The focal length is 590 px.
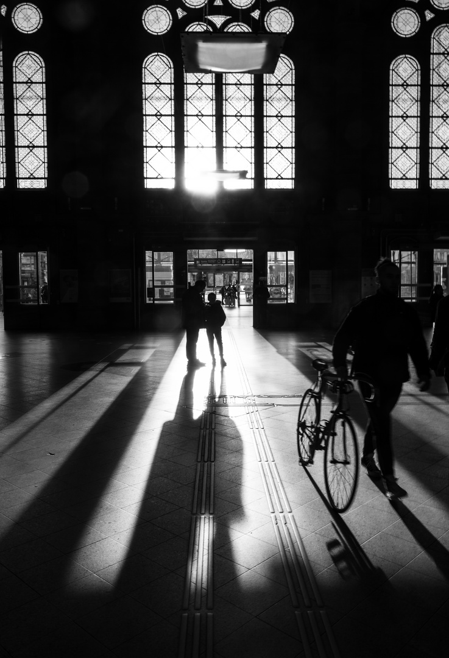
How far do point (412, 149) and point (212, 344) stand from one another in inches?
525

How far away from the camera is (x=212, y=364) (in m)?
12.5

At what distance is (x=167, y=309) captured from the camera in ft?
71.2

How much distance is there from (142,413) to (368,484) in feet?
12.0

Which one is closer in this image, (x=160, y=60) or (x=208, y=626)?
(x=208, y=626)

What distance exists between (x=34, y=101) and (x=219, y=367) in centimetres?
1450

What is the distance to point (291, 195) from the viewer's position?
21609 millimetres

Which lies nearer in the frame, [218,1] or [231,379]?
[231,379]

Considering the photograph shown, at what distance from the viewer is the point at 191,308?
12328mm

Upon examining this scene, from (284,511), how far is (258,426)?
8.58 ft

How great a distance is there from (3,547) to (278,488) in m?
2.21

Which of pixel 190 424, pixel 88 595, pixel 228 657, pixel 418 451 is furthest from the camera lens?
pixel 190 424

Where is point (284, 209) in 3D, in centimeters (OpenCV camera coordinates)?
(217, -433, 2155)

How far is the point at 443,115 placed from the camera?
21.9 metres

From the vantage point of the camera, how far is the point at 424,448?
6.16 meters

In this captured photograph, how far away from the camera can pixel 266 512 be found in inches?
179

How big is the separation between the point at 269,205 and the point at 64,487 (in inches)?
698

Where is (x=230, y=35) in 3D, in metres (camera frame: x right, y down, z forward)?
(0.09, -4.20, 8.50)

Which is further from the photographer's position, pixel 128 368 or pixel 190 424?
pixel 128 368

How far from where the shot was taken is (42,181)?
21.5 meters

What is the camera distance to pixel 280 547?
3934 millimetres

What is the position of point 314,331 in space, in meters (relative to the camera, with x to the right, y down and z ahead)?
(3.16, 0.08, 20.94)

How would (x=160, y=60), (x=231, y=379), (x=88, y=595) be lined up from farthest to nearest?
(x=160, y=60)
(x=231, y=379)
(x=88, y=595)
